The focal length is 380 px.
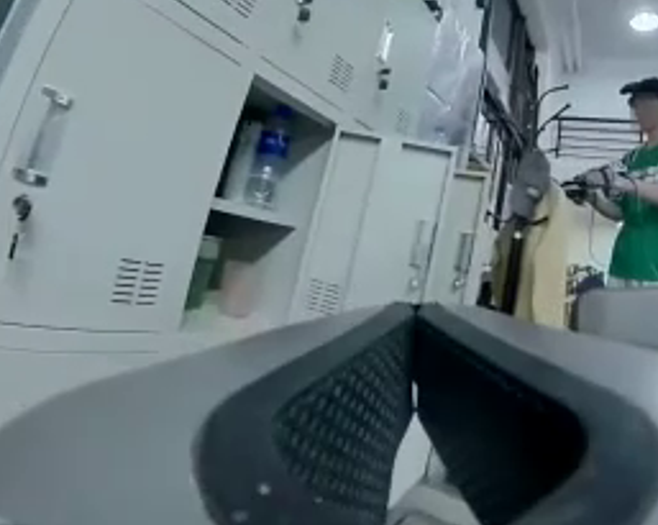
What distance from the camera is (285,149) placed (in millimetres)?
818

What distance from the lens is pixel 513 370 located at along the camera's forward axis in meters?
0.078

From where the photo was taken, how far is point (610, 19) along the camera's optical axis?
410.7cm

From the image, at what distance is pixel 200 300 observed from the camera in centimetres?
76.8

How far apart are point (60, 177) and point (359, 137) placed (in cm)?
53.7

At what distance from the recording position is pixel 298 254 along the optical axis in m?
0.832

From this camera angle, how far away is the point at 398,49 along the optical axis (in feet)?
2.811

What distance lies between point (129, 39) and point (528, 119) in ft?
19.580

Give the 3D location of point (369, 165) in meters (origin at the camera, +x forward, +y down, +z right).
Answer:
(0.756, -0.191, 0.080)

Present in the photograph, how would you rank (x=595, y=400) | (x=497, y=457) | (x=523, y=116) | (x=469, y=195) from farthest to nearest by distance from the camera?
(x=523, y=116), (x=469, y=195), (x=497, y=457), (x=595, y=400)

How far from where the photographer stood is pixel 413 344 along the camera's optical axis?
0.116 meters

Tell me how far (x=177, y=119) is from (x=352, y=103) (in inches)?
16.06

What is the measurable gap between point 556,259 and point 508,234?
26.5cm

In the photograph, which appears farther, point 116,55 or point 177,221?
point 177,221

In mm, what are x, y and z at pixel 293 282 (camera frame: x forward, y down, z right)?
(834, 43, -73)

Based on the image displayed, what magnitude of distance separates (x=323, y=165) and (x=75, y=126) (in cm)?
49.9

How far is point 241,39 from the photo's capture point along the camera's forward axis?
527 millimetres

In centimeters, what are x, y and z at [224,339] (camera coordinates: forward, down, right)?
(67.5, 13.0, -17.2)

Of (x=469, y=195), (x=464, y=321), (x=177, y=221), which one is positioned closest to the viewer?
(x=464, y=321)

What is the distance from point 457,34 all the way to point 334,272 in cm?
93.2

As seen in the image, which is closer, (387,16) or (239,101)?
(239,101)

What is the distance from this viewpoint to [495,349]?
0.290 ft

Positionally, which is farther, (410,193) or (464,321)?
(410,193)
